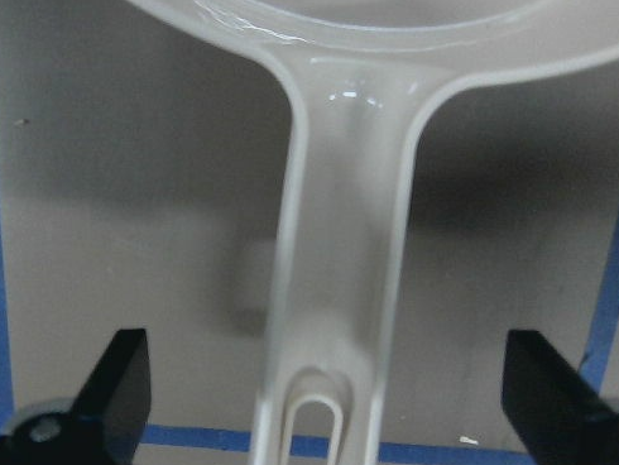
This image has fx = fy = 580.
- In this picture, how far from the camera is pixel (365, 435)? A rough figure will do.
- ~17 cm.
- In this picture, how far from the camera is pixel (552, 206)? A rough figure will do.
- ~22 cm.
- In this picture, how far from the camera is pixel (102, 124)? A rough figure will do.
- ~21 cm.
- In this picture, how far from the camera is pixel (604, 368)? A rough figure will do.
- ~23 cm.
